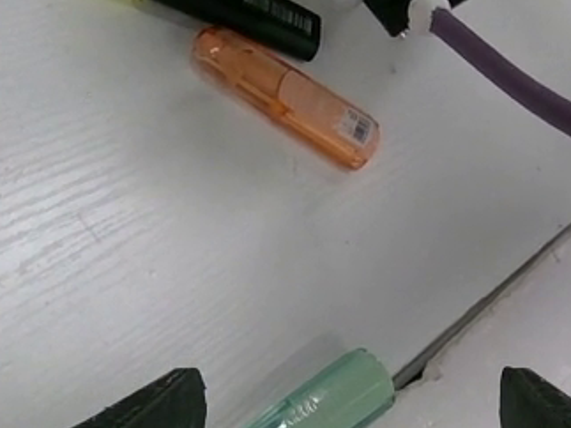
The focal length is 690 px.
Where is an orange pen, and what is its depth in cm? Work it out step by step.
Pixel: (304, 107)
Edge pixels: (196, 39), (374, 152)
Span in pixels = sqrt((374 - 196)^2 + (152 - 39)^2) = 211 px
Real span: about 8.4 cm
Depth = focal length * real span / span in pixels = 690 * 8.4 / 211 = 27.5 cm
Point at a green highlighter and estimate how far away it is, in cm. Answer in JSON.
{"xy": [347, 395], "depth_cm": 25.9}
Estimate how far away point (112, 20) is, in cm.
26.2
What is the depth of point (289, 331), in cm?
26.6
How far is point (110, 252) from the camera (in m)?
0.238
